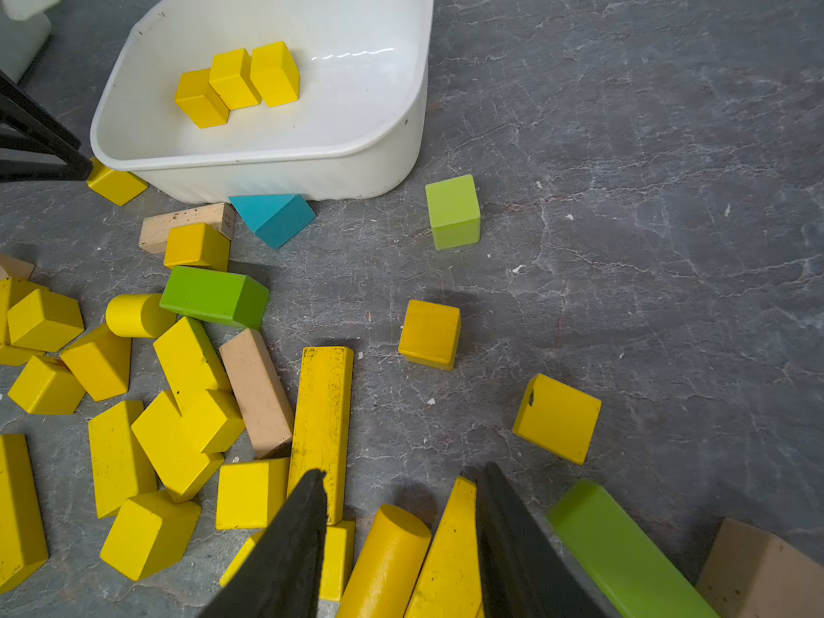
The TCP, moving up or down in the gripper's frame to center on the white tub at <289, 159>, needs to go 65 mm up.
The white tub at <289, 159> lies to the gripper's left.
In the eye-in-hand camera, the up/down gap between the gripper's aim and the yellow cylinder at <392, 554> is 89 mm down.
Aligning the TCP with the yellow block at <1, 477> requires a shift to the left.
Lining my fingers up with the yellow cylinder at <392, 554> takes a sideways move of 3 mm left.
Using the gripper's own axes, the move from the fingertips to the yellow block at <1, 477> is 271 mm left, 119 mm down and 95 mm forward.
